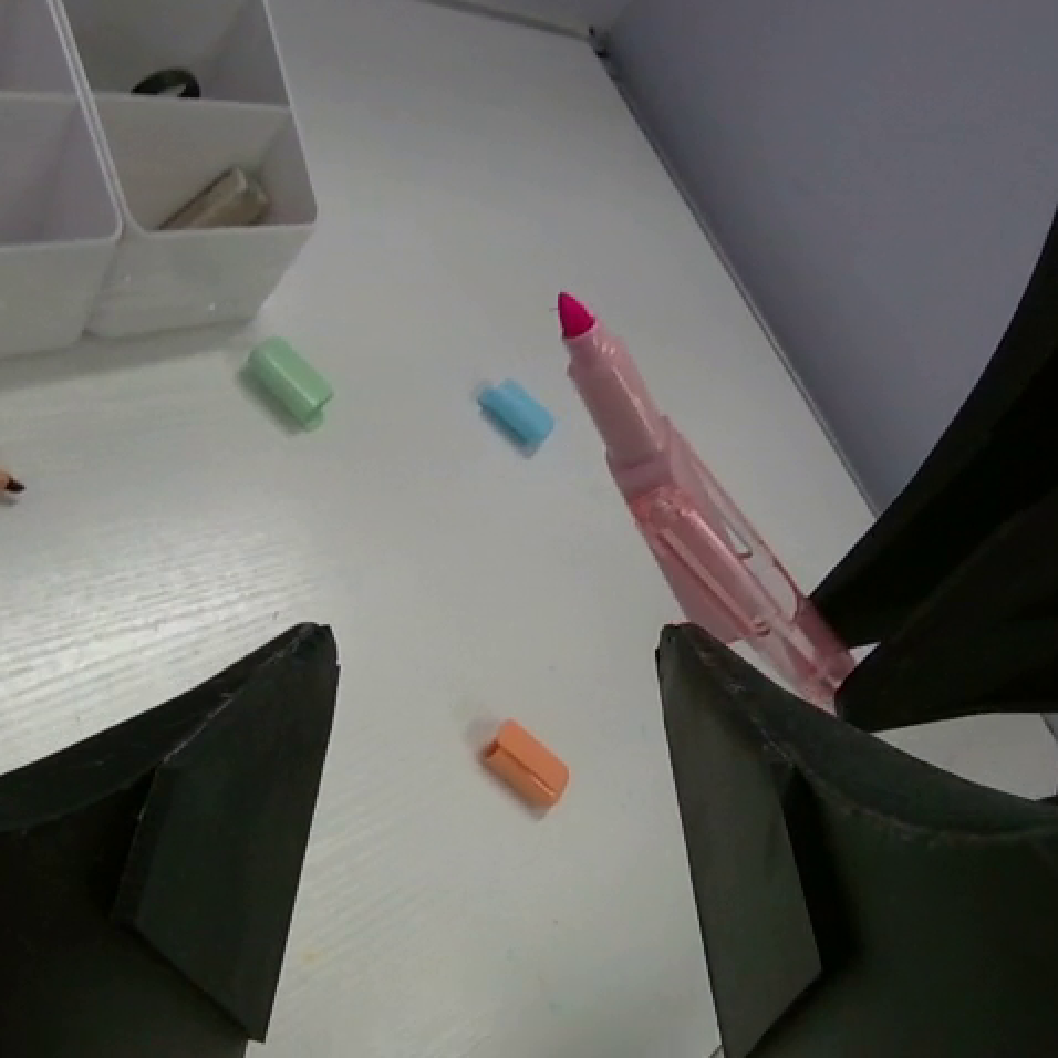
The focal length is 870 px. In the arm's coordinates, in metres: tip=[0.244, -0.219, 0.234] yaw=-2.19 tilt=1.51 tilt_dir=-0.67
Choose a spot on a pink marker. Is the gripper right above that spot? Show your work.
Pink marker: at (731, 585)
Going straight down, the gripper lands at: (159, 889)
Offset right in the picture ≈ 0.040 m
Offset up in the picture ≈ 0.015 m
Picture right, in the arm's axes = (cos(yaw), sin(yaw)) = (cos(-2.19), sin(-2.19)) = (-0.580, -0.814)
Picture up, in the arm's axes = (-sin(yaw), cos(yaw)) = (0.814, -0.580)
Move = offset right × picture right + offset up × picture up = 0.040 × (-0.580, -0.814) + 0.015 × (0.814, -0.580) = (-0.011, -0.041) m
Target = tip + move = (0.244, -0.219) + (-0.011, -0.041) = (0.233, -0.260) m
Length of the move = √((-0.011)² + (-0.041)²) = 0.042 m
Lined up (within 0.02 m)? 0.042 ≥ 0.02, so no
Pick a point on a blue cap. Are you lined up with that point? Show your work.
Blue cap: at (510, 408)
Going straight down, the gripper lands at: (159, 889)
Offset right in the picture ≈ 0.128 m
Offset up in the picture ≈ 0.275 m
Picture right, in the arm's axes = (cos(yaw), sin(yaw)) = (cos(-2.19), sin(-2.19)) = (-0.580, -0.814)
Picture up, in the arm's axes = (-sin(yaw), cos(yaw)) = (0.814, -0.580)
Move = offset right × picture right + offset up × picture up = 0.128 × (-0.580, -0.814) + 0.275 × (0.814, -0.580) = (0.150, -0.264) m
Target = tip + move = (0.244, -0.219) + (0.150, -0.264) = (0.394, -0.483) m
Length of the move = √(0.150² + (-0.264)²) = 0.304 m
Lined up (within 0.02 m)? 0.304 ≥ 0.02, so no
